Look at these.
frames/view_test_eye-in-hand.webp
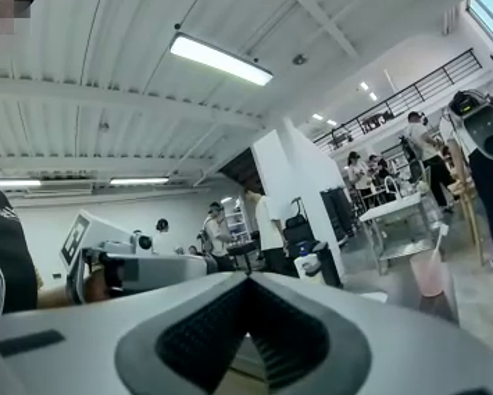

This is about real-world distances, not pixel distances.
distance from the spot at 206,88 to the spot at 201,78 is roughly 0.18 m
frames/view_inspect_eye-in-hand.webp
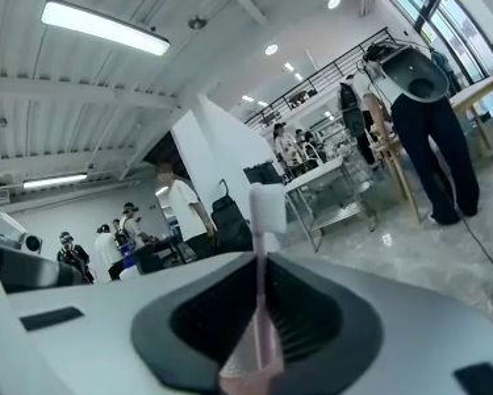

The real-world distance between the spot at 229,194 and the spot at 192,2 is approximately 2.42 m.
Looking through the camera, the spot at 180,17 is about 1.39 m away.
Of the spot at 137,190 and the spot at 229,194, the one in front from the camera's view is the spot at 229,194.
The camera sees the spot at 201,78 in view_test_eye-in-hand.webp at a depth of 2.03 m.
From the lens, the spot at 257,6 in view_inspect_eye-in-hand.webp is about 1.56 m away.
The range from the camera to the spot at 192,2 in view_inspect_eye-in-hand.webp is 1.26 m.
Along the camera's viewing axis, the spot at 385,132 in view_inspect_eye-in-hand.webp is 1.27 m out.
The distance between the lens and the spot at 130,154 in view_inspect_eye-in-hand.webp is 3.42 m.
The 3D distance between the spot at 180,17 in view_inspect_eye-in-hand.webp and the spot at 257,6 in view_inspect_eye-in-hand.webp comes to 0.88 m.
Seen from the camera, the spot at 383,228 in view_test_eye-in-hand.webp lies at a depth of 2.36 m.
